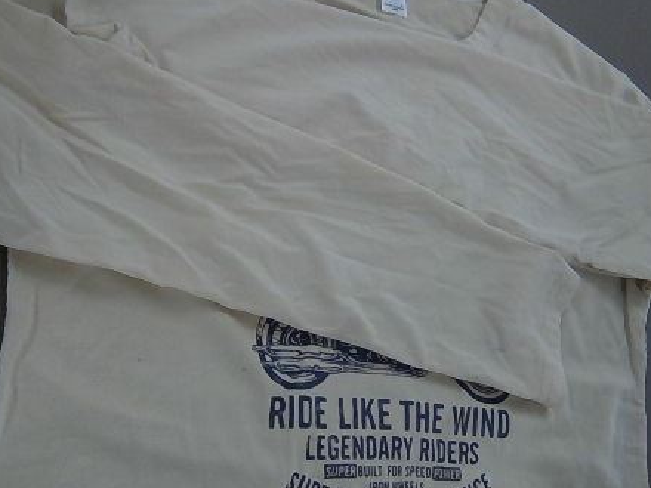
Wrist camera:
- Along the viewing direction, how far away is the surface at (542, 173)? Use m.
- 0.491 meters
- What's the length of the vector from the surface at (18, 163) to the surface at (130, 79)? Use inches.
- 3.1 inches
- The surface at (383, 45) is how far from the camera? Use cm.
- 45.8 centimeters
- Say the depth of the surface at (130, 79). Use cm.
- 37.4 centimeters
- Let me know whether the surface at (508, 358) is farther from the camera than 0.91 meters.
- Nope
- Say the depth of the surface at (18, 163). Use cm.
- 33.6 centimeters
